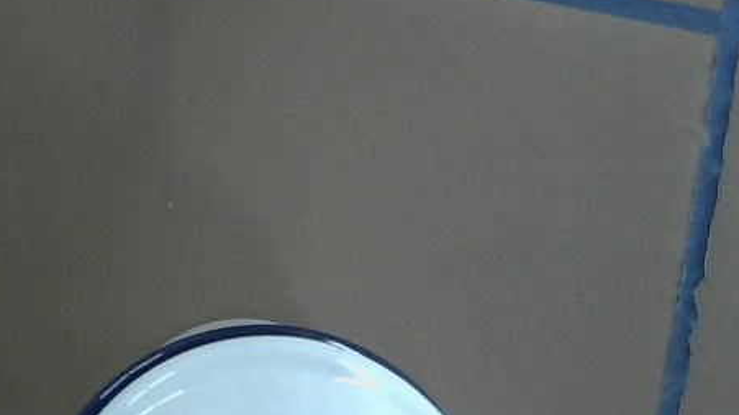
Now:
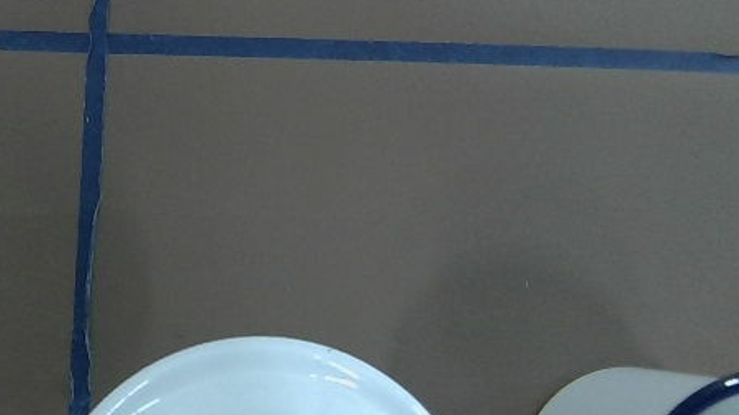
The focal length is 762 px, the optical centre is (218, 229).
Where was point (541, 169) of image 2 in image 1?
[213, 68]
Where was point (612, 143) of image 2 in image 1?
[307, 50]
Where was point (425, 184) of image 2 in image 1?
[66, 63]
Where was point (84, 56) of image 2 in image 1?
out of view
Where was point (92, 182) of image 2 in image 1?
out of view
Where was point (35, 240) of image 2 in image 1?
out of view
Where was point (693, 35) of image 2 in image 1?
out of view
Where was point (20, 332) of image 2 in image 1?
out of view
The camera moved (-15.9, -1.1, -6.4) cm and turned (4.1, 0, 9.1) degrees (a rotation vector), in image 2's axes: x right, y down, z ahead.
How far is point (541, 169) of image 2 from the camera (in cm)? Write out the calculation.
Same point in image 1: (213, 68)
Lens distortion: small
Without the rotation = (213, 68) rotated by (-4.1, 0, -9.1) degrees = (192, 127)
Parallax in x = 192 − 541 = -349 px
Pixels from centre = 192 − 218 = -26 px
Depth = (focal length × move right − pixels from centre × move ahead) ÷ parallax = (762 × (-15.9) − (-26) × (-6.4)) ÷ (-349) = (-12115.8 − 166.4) ÷ (-349) = -12282.2 ÷ (-349) = 35.2 cm
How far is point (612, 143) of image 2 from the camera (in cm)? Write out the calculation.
Same point in image 1: (307, 50)
Lens distortion: small
Without the rotation = (307, 50) rotated by (-4.1, 0, -9.1) degrees = (281, 95)
Parallax in x = 281 − 612 = -331 px
Pixels from centre = 281 − 218 = 63 px
Depth = (focal length × move right − pixels from centre × move ahead) ÷ parallax = (762 × (-15.9) − 63 × (-6.4)) ÷ (-331) = (-12115.8 − (-403.2)) ÷ (-331) = -11712.6 ÷ (-331) = 35.4 cm
